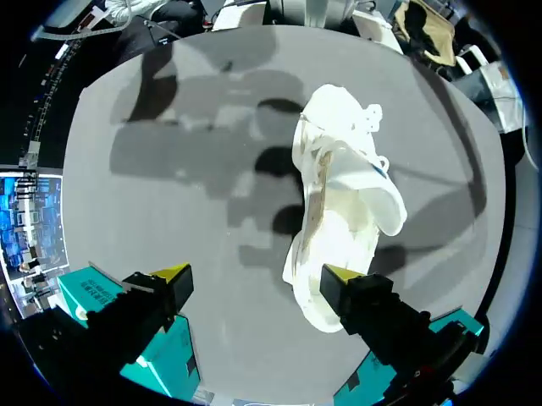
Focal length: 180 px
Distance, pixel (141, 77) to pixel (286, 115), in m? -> 0.355 metres
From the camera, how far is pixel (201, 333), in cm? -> 27.3 centimetres
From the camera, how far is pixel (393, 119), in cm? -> 21.8 centimetres
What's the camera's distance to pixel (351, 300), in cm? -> 6.4 centimetres
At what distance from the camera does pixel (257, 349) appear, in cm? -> 26.2 centimetres
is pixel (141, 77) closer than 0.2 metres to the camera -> no
